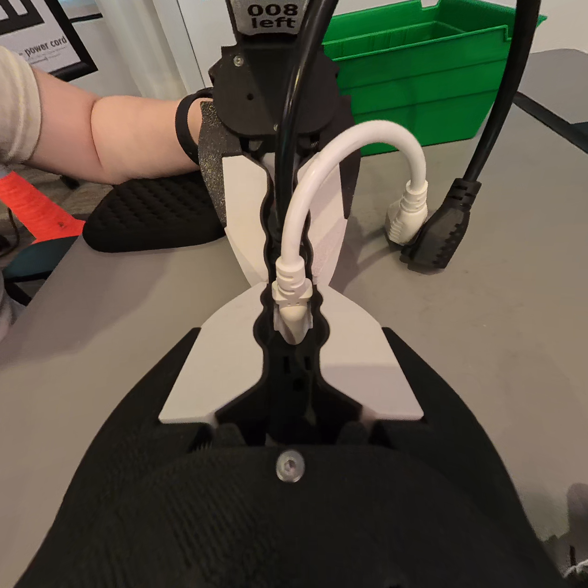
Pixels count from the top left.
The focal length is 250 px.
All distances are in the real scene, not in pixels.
The estimated distance from the point at [556, 122] to the point at [265, 20] is 39.5cm.
The camera is separated from the point at [265, 20] by 12.3cm.
From where the picture was taken, the point at [537, 50] is about 203.2cm away.
